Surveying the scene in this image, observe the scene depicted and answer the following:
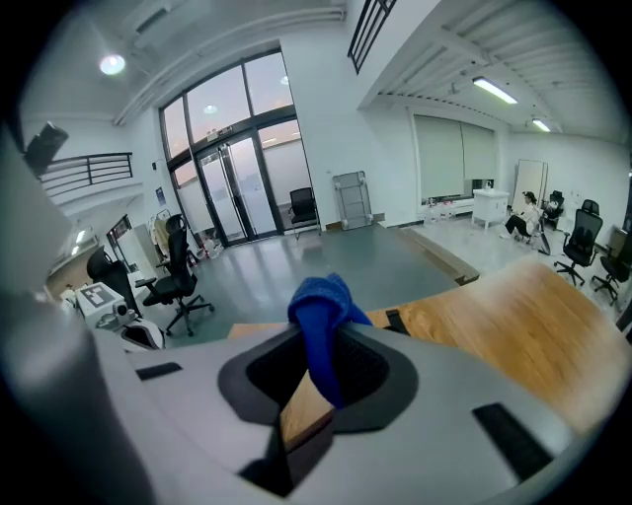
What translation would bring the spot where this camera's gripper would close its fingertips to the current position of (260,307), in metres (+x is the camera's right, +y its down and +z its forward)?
(-0.629, 0.618, 1.450)

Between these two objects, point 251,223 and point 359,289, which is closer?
point 359,289

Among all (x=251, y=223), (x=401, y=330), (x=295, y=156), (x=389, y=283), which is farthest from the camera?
(x=251, y=223)

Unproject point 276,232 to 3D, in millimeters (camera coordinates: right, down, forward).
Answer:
(-983, -386, 3614)

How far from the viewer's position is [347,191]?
2.88m

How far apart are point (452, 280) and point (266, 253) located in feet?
9.46

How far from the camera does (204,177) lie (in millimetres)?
2971

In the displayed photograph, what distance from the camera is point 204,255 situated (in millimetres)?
3327

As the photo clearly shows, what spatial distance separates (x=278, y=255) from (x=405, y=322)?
2.52m

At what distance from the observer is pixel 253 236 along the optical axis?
3.62 meters

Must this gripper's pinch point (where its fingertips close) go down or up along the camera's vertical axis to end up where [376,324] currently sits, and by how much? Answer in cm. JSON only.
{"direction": "down", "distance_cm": 10.9}

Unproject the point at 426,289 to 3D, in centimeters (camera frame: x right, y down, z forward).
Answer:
(108.2, 41.4, 125.7)

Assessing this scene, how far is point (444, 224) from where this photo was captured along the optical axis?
2841 mm

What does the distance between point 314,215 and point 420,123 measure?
3.33m

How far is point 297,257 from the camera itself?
244.2 cm

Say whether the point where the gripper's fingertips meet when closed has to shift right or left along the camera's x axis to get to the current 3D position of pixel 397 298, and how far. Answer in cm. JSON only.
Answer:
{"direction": "right", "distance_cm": 77.5}

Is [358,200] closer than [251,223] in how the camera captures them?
Yes

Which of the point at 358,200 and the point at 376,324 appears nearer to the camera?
the point at 376,324

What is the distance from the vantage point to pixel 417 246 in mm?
2066

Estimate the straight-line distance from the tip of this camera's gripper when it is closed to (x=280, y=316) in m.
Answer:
1.48

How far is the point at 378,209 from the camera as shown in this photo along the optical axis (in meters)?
3.11

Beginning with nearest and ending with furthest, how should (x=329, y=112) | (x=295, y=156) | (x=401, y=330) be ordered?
(x=401, y=330)
(x=329, y=112)
(x=295, y=156)

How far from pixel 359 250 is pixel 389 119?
2.83 meters

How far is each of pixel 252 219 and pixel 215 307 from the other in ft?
7.79

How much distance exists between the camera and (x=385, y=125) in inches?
94.82

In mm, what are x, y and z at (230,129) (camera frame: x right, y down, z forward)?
(-1917, -2637, 2531)

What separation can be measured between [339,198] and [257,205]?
192.3cm
